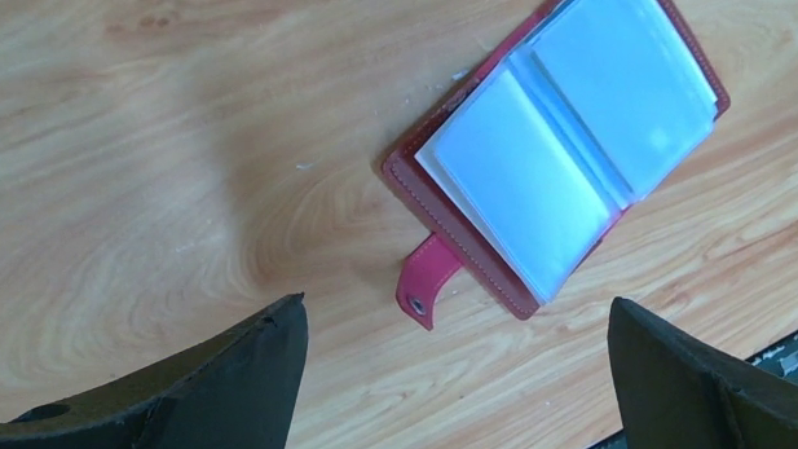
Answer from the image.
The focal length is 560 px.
**Question:** How big is the sideways gap from the hand to the card holder @ (x=559, y=132), and which way, in metres?
**Answer:** 0.046 right

**Question:** What distance is the card holder @ (x=559, y=132) from the camera at, in metres?
**Answer:** 0.257

